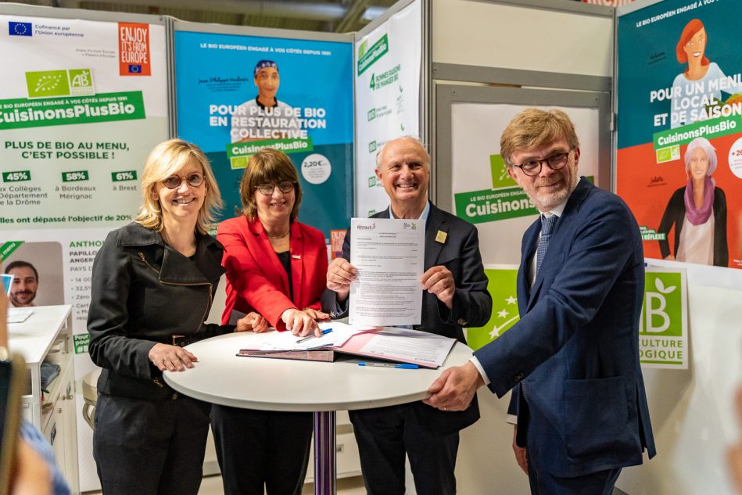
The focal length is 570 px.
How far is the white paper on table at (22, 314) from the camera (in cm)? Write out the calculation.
Endpoints: (8, 312), (33, 312)
Physical size ~ 11.5 cm
Size in pixels = 33 - 8 = 25 px
Depth = focal length * physical size / size in pixels = 570 * 11.5 / 25 = 262.2 cm
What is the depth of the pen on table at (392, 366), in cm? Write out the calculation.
Endpoints: (357, 363), (419, 367)
Physical size ~ 16.2 cm
Size in pixels = sqrt((419 - 357)**2 + (367 - 363)**2) = 62 px
Depth = focal length * physical size / size in pixels = 570 * 16.2 / 62 = 148.9 cm
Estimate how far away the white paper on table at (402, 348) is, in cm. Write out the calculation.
Endpoints: (369, 341), (448, 354)
Physical size ~ 23.2 cm
Size in pixels = sqrt((448 - 369)**2 + (354 - 341)**2) = 80 px
Depth = focal length * physical size / size in pixels = 570 * 23.2 / 80 = 165.3 cm
